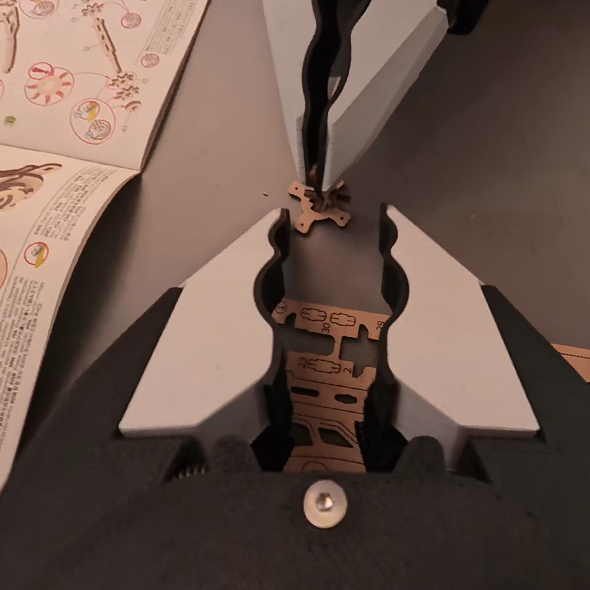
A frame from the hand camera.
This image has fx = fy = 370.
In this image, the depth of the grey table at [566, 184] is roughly 14.5 cm.
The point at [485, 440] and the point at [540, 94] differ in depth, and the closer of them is the point at [485, 440].
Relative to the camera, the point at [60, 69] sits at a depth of 17.9 cm.
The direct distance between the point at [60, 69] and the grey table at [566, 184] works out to 24.1 cm.
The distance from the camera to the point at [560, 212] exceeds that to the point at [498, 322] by 6.4 cm.
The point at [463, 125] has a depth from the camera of 15.5 cm.
